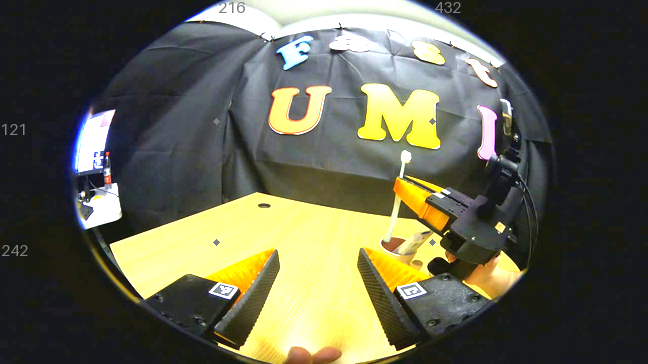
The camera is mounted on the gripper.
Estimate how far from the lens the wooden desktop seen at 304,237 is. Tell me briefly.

Somewhere near 40.0cm.

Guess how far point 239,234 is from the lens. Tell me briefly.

Roughly 35.9cm from the viewpoint.

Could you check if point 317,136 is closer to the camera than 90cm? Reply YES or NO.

YES.

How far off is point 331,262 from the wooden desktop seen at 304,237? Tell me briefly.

They're about 11.6cm apart.

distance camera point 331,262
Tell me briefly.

The depth is 31.1cm.

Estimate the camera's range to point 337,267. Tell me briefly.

Roughly 29.3cm.

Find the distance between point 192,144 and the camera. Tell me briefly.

50.2cm from the camera.

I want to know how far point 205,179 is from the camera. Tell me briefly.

Somewhere near 60.4cm.

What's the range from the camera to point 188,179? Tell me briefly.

Roughly 51.8cm from the viewpoint.

